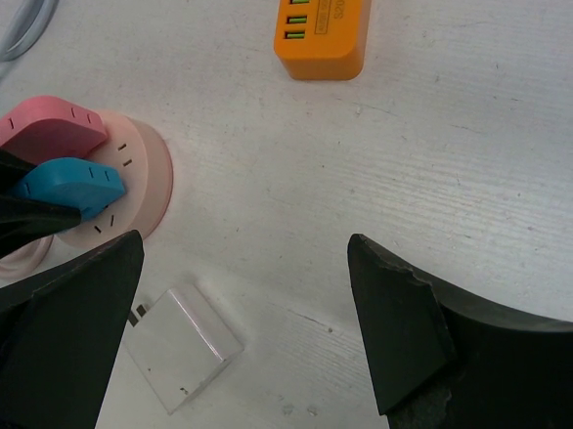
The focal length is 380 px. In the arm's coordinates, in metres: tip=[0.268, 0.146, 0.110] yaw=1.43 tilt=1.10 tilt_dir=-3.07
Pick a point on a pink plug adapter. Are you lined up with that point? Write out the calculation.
Pink plug adapter: at (46, 128)
Going straight down, the gripper lands at: (307, 251)
Offset right in the picture ≈ -0.136 m
Offset up in the picture ≈ 0.071 m
Picture right, in the arm's axes = (cos(yaw), sin(yaw)) = (cos(1.43), sin(1.43)) = (0.140, 0.990)
Picture up, in the arm's axes = (-sin(yaw), cos(yaw)) = (-0.990, 0.140)
Move = offset right · picture right + offset up · picture up = -0.136 · (0.140, 0.990) + 0.071 · (-0.990, 0.140) = (-0.089, -0.125) m
Target = tip + move = (0.268, 0.146) + (-0.089, -0.125) = (0.179, 0.021) m
Length of the move = √((-0.089)² + (-0.125)²) = 0.153 m
Lined up (within 0.02 m)? 0.153 ≥ 0.02, so no
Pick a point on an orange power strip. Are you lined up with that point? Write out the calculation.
Orange power strip: at (322, 27)
Going straight down, the gripper lands at: (307, 251)
Offset right in the picture ≈ 0.020 m
Offset up in the picture ≈ 0.125 m
Picture right, in the arm's axes = (cos(yaw), sin(yaw)) = (cos(1.43), sin(1.43)) = (0.140, 0.990)
Picture up, in the arm's axes = (-sin(yaw), cos(yaw)) = (-0.990, 0.140)
Move = offset right · picture right + offset up · picture up = 0.020 · (0.140, 0.990) + 0.125 · (-0.990, 0.140) = (-0.121, 0.037) m
Target = tip + move = (0.268, 0.146) + (-0.121, 0.037) = (0.147, 0.183) m
Length of the move = √((-0.121)² + 0.037²) = 0.127 m
Lined up (within 0.02 m)? 0.127 ≥ 0.02, so no
